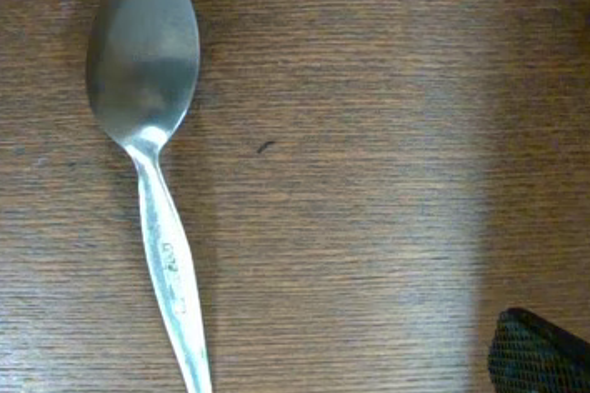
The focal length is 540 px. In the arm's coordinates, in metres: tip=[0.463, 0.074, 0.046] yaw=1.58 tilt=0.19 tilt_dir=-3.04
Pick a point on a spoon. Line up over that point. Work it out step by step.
Spoon: pixel (144, 55)
Going straight down, the gripper lands at: (240, 220)
Offset right in the image ≈ -0.023 m
Offset up in the image ≈ 0.045 m
Image right, in the arm's axes = (cos(yaw), sin(yaw)) = (cos(1.58), sin(1.58)) = (-0.009, 1.000)
Image up, in the arm's axes = (-sin(yaw), cos(yaw)) = (-1.000, -0.009)
Move = offset right × image right + offset up × image up = -0.023 × (-0.009, 1.000) + 0.045 × (-1.000, -0.009) = (-0.045, -0.023) m
Goal = tip + move = (0.463, 0.074) + (-0.045, -0.023) = (0.418, 0.051) m
Distance to move = √((-0.045)² + (-0.023)²) = 0.051 m
Lined up before the move (within 0.02 m)? 0.051 ≥ 0.02, so no
